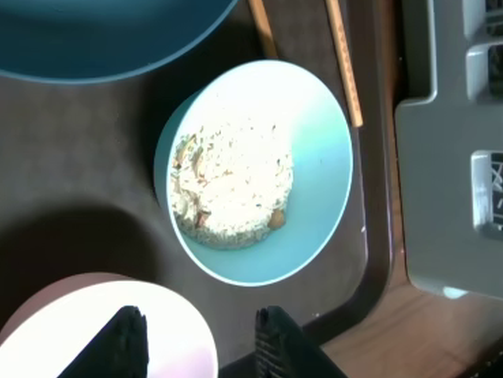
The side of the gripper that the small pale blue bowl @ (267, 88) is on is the right.
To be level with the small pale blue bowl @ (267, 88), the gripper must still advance 17.6cm.
